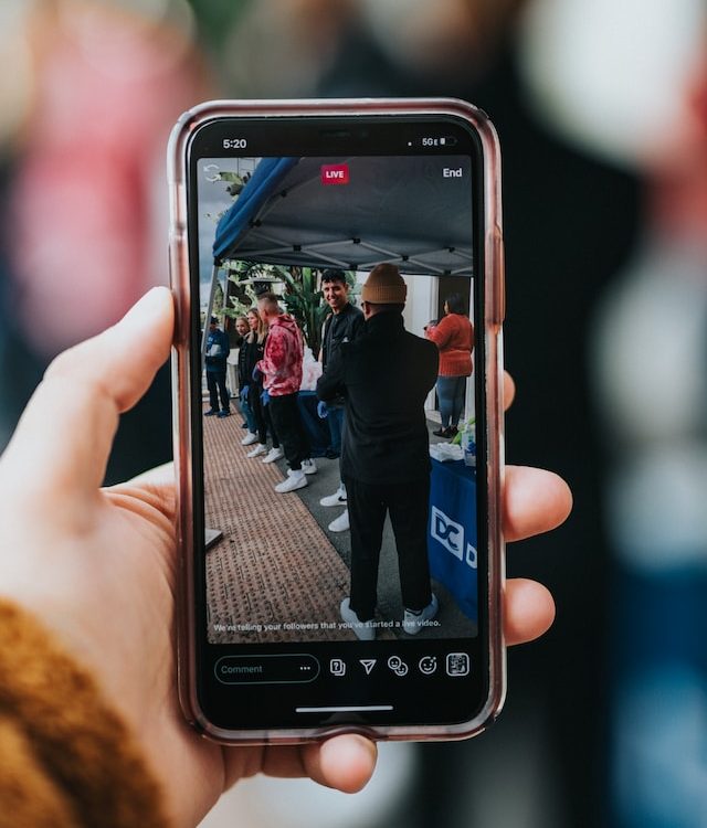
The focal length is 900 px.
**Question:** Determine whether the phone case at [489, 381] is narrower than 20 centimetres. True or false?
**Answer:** True.

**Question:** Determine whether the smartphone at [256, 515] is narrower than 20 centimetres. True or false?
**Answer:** True.

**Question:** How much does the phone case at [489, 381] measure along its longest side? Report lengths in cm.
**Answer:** ~15.8 centimetres.

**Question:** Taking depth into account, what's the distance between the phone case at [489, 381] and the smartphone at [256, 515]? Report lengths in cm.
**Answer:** ~7.0 centimetres.

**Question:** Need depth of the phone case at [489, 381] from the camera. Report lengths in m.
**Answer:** ~0.232 metres.

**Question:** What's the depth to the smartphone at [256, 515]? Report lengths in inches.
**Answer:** ~9.3 inches.

